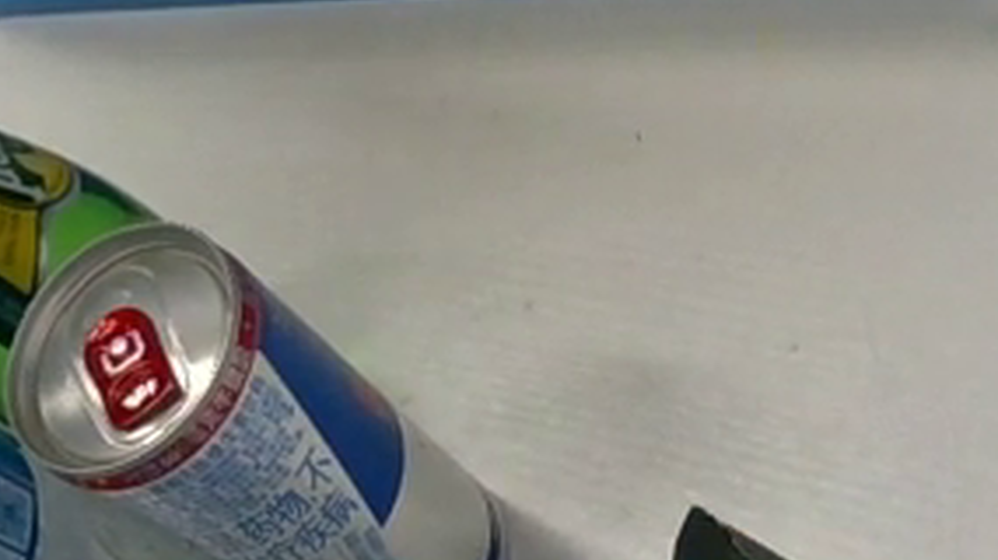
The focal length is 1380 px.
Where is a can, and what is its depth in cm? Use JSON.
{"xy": [173, 390], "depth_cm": 24.3}
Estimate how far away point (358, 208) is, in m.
0.418
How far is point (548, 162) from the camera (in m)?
0.391
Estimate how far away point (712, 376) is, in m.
0.341
